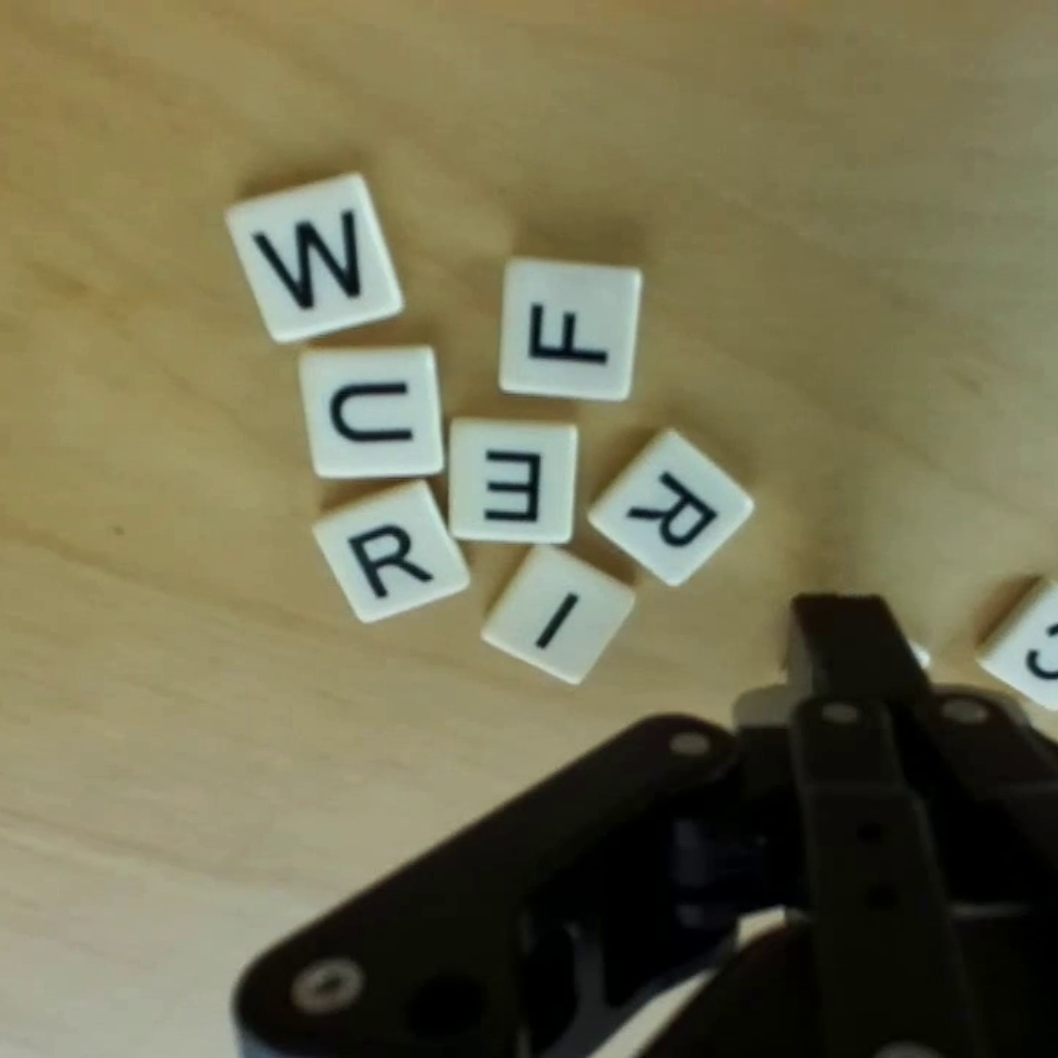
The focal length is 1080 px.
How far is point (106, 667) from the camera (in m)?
0.172
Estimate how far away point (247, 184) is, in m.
0.144
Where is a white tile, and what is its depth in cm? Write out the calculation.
Pixel: (309, 237)
Edge pixels: (292, 188), (336, 329)
Span in the image = √((336 - 292)² + (329 - 188)²) = 148 px
Actual span ≈ 1.9 cm
Distance from the camera = focal length × actual span / span in the image = 1080 × 1.9 / 148 = 13.9 cm
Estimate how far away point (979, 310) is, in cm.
15.8
